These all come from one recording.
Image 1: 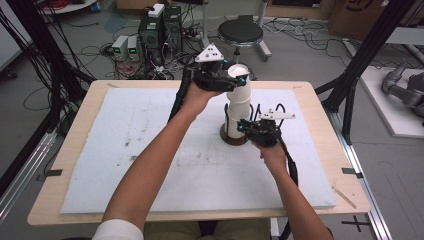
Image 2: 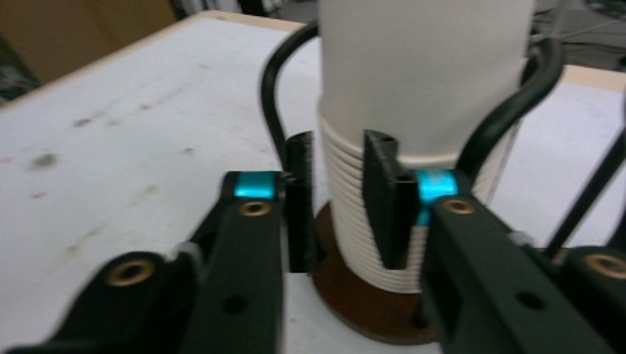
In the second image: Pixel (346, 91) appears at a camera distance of 102 millimeters.
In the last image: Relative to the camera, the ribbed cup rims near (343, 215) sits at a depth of 144 millimeters.
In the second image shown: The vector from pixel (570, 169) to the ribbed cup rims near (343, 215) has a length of 183 millimeters.
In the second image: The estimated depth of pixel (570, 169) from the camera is 221 millimeters.
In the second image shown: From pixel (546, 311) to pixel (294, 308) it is 152 millimeters.
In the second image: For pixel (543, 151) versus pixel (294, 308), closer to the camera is pixel (294, 308).
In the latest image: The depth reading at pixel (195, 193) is 258 millimeters.
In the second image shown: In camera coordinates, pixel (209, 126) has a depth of 324 millimeters.
